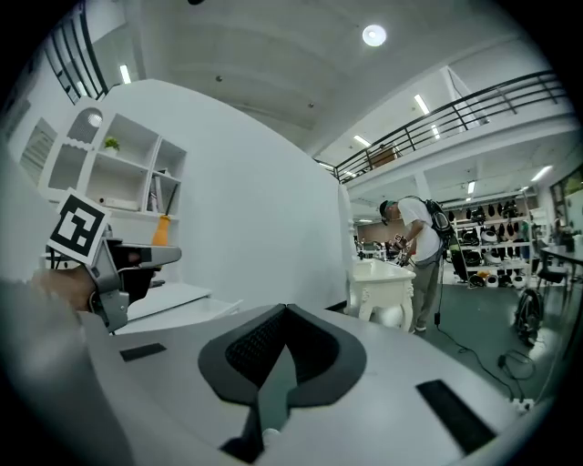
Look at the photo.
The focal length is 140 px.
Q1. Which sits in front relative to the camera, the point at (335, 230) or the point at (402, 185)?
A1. The point at (335, 230)

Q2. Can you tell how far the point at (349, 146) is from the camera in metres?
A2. ~4.9 meters

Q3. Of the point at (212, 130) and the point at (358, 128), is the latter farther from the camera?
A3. Yes

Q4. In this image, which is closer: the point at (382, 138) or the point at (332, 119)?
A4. The point at (382, 138)

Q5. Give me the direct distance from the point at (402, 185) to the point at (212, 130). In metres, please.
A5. ~4.1 meters

